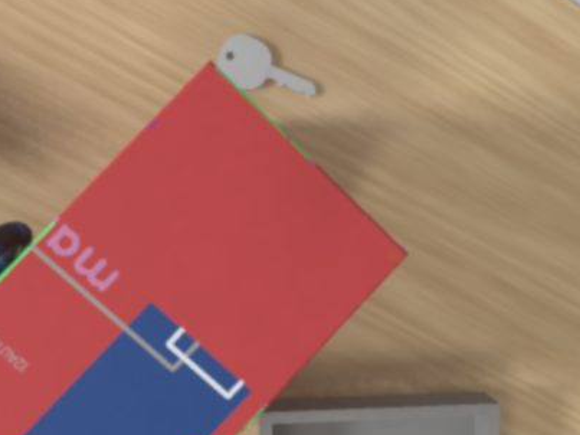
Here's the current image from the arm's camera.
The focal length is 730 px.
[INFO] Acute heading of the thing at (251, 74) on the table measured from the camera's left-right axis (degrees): 21°
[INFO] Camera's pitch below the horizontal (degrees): 85°
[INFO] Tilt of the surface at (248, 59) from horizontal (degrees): 0°
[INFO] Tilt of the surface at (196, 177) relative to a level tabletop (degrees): 0°
